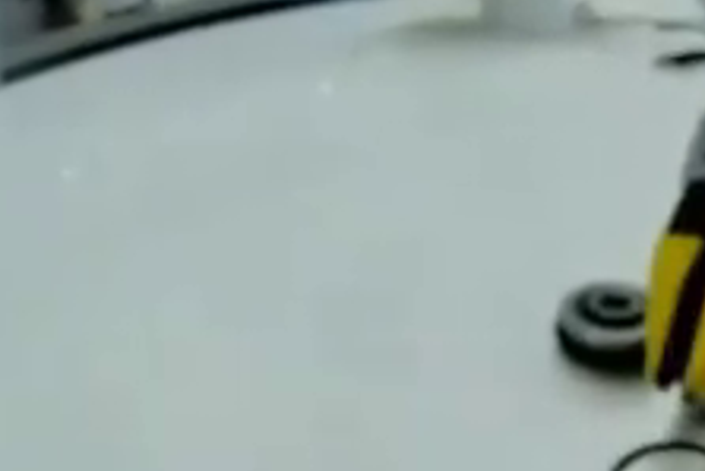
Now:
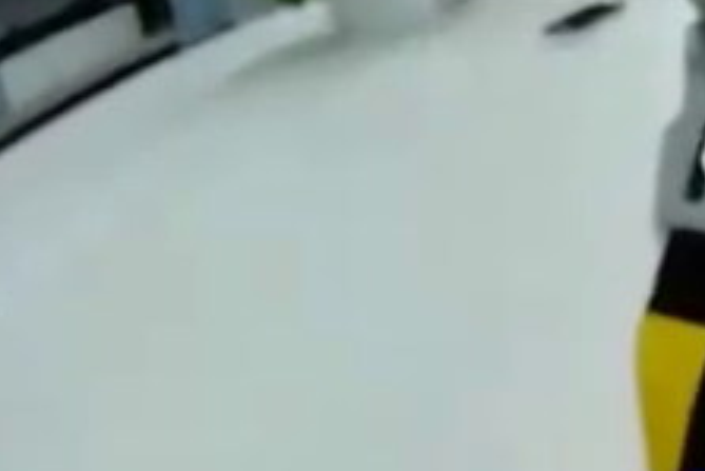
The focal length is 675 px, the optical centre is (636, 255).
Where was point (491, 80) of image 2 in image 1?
[602, 87]
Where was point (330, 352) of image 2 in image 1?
[455, 208]
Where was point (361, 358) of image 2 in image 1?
[475, 214]
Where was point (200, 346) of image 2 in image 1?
[362, 188]
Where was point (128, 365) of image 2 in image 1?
[303, 187]
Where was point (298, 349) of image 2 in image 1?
[433, 202]
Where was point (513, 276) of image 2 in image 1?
[583, 197]
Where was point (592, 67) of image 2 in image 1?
[681, 96]
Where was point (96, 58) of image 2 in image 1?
out of view
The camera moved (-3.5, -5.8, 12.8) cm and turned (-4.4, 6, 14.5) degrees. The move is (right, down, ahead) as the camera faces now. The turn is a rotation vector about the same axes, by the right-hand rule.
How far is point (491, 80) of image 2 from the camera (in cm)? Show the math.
Match in image 1: (602, 87)
Lens distortion: too large to triangulate
Depth ≈ 49.3 cm
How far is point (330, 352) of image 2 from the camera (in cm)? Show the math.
Match in image 1: (455, 208)
Lens distortion: too large to triangulate
Depth ≈ 22.3 cm
